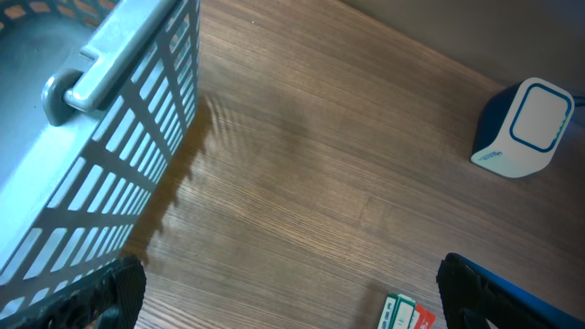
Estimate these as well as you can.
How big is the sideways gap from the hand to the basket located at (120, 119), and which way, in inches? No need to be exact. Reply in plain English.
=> The off-center distance of the basket located at (120, 119) from the gripper centerline is 4 in to the left.
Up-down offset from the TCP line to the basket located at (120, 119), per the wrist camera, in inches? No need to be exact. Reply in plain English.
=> Measured in the wrist cam image, the basket located at (120, 119)'s vertical distance from the end effector's aim line is 1 in up.
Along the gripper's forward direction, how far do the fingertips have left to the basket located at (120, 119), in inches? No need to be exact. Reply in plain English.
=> The forward distance from the fingertips along the gripper's axis to the basket located at (120, 119) is 3 in.
